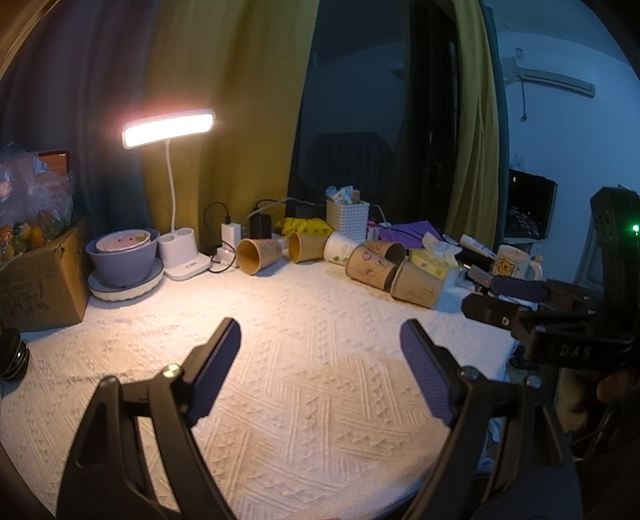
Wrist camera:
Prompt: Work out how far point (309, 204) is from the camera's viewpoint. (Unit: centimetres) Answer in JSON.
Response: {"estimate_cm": 71.7}

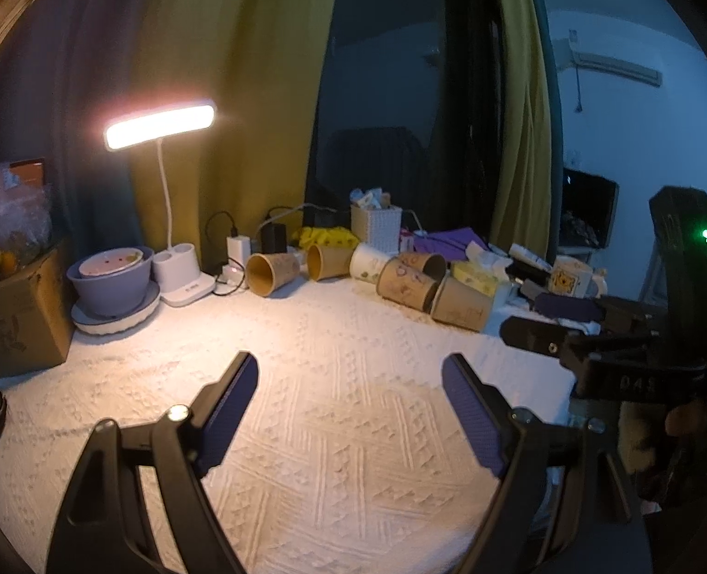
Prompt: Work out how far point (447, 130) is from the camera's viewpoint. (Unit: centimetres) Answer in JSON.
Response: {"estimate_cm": 113.3}

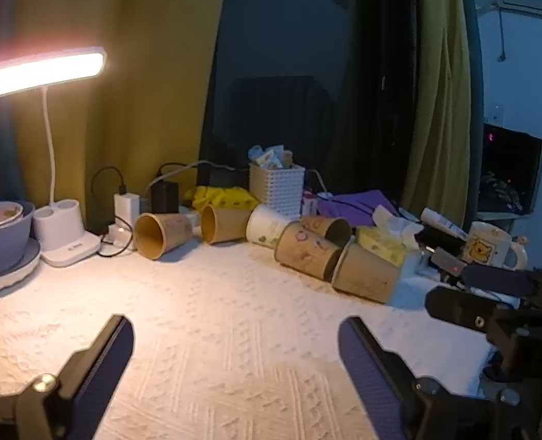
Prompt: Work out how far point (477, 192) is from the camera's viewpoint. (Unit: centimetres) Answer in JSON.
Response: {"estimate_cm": 110.4}

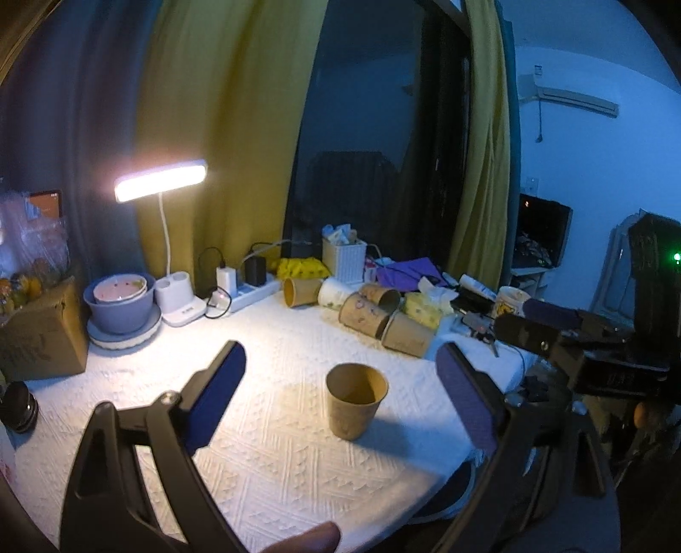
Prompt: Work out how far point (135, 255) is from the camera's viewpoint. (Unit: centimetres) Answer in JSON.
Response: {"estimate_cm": 42.7}

